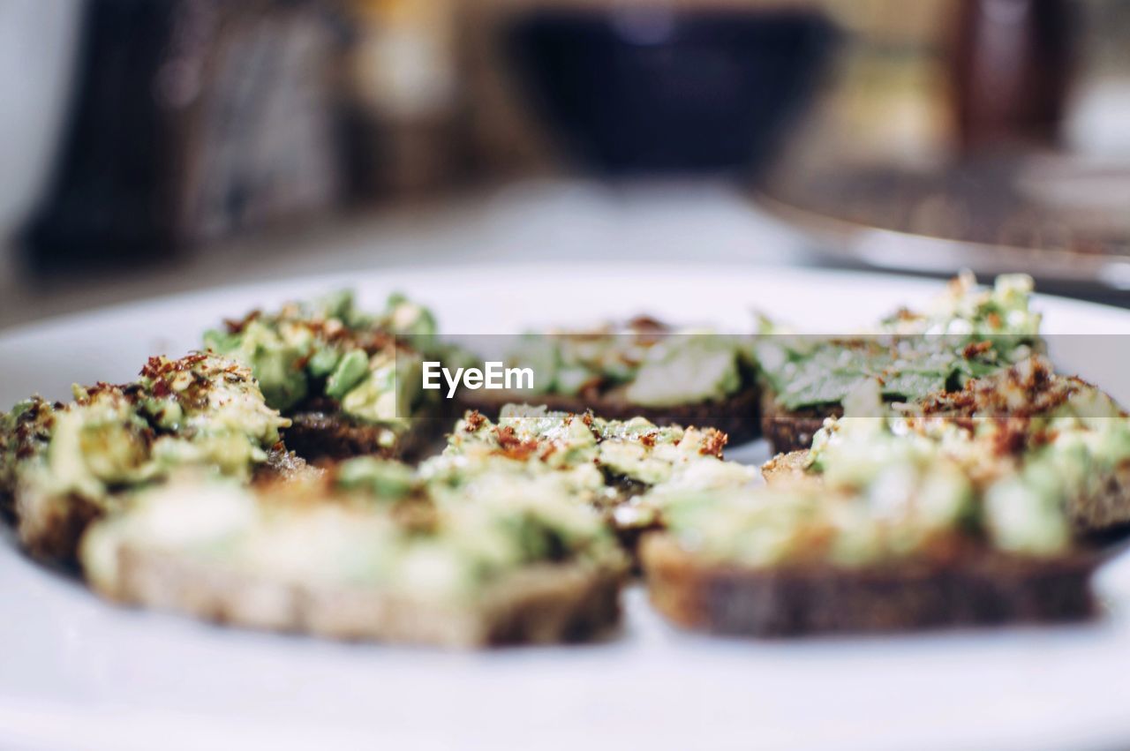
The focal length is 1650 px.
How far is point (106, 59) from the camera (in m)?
0.54
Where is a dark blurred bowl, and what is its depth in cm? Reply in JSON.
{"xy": [671, 83], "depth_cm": 70.3}
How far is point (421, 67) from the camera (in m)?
0.81
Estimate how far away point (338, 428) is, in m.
0.36
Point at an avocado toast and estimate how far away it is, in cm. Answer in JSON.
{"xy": [366, 557], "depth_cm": 27.1}
